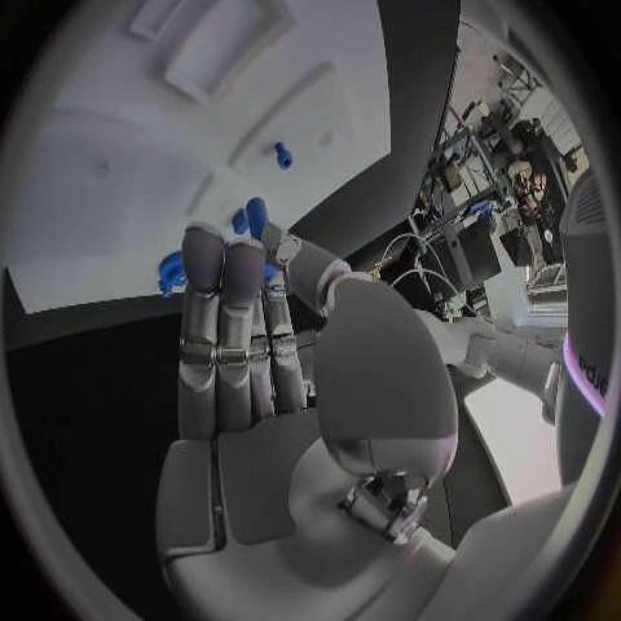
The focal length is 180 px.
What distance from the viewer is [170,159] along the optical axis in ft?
0.307

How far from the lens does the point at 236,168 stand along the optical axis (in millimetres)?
139

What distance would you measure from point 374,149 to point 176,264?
29.8 centimetres

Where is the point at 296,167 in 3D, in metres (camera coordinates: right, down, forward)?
(-0.012, -0.130, 0.175)

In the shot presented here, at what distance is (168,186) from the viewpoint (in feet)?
0.368

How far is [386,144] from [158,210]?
0.941 feet

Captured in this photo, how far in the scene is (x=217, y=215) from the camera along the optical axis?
0.580ft

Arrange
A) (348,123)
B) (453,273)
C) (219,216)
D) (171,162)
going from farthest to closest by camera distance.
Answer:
(453,273) → (219,216) → (348,123) → (171,162)

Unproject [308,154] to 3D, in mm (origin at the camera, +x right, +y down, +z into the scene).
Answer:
(2, -136, 163)

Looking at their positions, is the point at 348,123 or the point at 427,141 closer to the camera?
the point at 348,123

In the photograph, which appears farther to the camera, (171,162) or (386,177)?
(386,177)

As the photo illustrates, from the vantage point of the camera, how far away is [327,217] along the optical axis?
1.093ft

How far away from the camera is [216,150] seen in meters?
0.113

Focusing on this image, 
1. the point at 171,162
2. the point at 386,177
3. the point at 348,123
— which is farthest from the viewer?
the point at 386,177

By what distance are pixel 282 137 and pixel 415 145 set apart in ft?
0.772

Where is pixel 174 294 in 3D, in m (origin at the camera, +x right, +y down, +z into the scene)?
(-0.255, -0.023, 0.276)

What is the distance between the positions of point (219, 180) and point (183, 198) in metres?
0.040

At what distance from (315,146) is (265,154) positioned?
0.182 feet

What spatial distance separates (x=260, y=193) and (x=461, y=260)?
119.6 centimetres

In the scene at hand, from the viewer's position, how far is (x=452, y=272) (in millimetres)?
896

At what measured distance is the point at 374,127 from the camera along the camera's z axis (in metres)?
0.156

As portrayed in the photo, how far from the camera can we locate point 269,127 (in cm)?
11.6

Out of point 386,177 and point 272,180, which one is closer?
point 272,180
